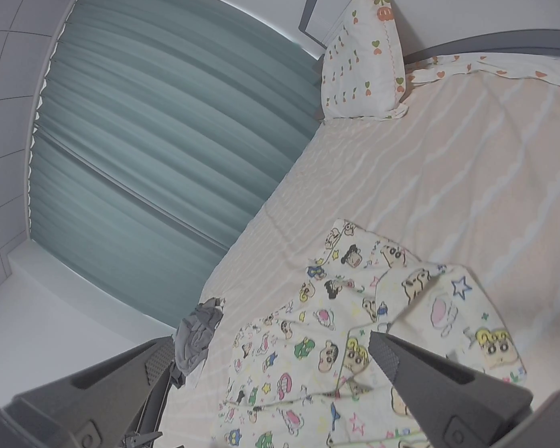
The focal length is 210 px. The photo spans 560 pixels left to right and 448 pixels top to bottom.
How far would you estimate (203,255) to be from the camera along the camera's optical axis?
1.85m

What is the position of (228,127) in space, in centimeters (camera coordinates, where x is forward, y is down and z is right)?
(143.4, -71.4, -36.9)

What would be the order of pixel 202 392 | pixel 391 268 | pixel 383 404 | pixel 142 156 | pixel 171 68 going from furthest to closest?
pixel 142 156, pixel 171 68, pixel 202 392, pixel 391 268, pixel 383 404

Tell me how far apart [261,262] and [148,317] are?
8.077 feet

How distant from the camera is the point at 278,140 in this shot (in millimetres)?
1493

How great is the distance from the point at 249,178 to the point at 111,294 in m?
2.33

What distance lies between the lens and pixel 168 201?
1.64 m

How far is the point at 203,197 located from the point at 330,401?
164.8 centimetres

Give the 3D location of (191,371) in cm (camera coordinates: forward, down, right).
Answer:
(70.1, 61.5, -36.3)

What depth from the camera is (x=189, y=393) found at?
65.6cm

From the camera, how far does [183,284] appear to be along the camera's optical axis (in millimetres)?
2004

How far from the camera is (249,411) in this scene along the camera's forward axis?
32.7cm

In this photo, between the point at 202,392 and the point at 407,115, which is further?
the point at 202,392

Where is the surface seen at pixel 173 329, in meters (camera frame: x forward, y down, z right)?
(2.356, 1.397, -1.412)

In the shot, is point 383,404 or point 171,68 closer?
point 383,404

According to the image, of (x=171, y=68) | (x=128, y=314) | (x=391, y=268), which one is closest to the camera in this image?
(x=391, y=268)

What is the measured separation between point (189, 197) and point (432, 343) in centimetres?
176.0

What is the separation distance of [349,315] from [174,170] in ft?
5.45

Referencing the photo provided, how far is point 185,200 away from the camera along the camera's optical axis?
64.67 inches

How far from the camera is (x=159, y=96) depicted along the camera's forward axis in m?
1.28

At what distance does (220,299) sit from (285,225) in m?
0.53

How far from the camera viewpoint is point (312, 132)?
1.50 m

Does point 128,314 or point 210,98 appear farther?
point 128,314
